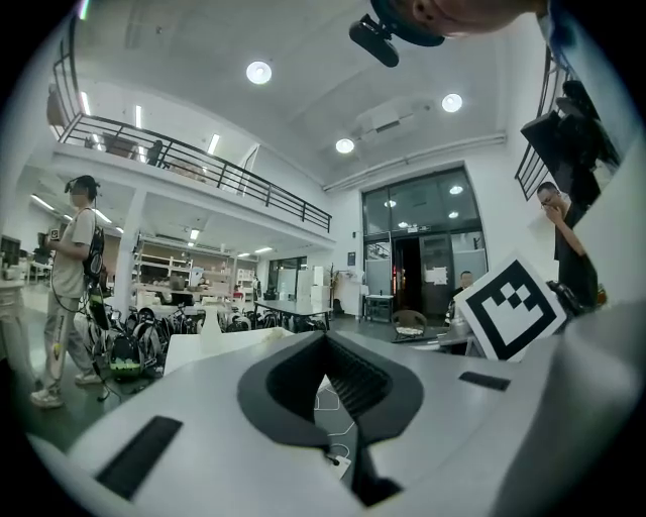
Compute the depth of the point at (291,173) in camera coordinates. The distance from the camera to the point at (291,173) comes out to 14.8 feet.
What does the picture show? A fisheye view over a gripper in a bright, high-ceilinged workspace with a railed upper level, a few people and a black-and-white marker board.
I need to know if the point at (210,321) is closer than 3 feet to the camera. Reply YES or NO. YES
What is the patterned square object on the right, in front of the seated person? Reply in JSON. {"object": "black-and-white fiducial marker board"}
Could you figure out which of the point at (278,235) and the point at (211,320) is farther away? As for the point at (278,235) and the point at (211,320), the farther away is the point at (278,235).
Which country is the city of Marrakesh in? Morocco
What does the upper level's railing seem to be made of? Dark metal
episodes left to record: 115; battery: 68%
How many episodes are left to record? 115 episodes
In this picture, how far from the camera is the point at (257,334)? The distance from the camera to the point at (257,334) comes out to 2.8 feet.
